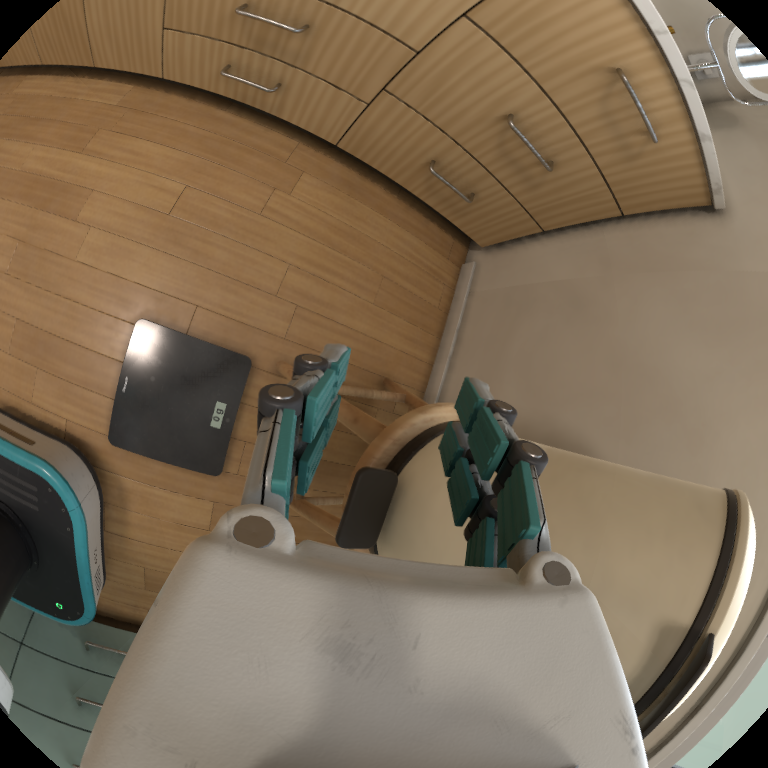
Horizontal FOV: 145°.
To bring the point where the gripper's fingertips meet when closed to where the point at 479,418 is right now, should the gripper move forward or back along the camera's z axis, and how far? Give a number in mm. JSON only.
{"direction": "back", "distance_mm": 24}

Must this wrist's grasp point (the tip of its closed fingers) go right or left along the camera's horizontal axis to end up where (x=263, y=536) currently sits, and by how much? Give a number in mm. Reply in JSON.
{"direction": "left", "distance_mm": 28}

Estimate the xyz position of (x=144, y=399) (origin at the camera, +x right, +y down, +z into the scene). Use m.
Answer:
(-0.530, 0.034, 0.524)

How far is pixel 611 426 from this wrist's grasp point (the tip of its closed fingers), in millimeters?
532

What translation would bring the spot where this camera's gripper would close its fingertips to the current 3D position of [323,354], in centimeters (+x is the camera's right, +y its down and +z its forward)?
(-3.4, -3.0, -1.1)

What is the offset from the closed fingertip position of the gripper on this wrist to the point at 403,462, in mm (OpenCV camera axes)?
(15, 72, 187)

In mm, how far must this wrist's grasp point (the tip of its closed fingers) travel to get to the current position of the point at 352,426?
297

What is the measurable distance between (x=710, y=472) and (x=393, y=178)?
3.174 feet

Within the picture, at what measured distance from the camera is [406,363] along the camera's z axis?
2.942 feet

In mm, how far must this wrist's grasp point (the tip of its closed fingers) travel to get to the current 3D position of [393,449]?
215

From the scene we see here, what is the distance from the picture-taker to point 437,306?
0.94m

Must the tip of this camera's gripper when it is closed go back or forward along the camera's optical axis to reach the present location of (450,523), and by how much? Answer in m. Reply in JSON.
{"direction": "forward", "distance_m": 0.096}

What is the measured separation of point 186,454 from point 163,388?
16.0 centimetres

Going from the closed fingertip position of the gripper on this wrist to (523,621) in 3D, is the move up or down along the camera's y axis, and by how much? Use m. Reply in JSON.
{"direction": "down", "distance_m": 0.024}

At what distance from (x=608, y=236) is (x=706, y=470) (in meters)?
0.56

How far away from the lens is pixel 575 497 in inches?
7.44

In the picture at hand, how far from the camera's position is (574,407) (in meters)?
0.54

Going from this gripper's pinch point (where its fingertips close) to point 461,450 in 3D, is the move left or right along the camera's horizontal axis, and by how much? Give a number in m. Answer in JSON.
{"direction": "right", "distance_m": 0.031}

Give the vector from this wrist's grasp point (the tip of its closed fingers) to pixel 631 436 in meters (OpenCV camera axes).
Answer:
(0.446, 0.079, 0.271)

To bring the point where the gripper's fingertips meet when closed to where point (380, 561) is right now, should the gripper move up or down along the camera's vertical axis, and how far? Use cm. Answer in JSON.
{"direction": "down", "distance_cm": 1.7}
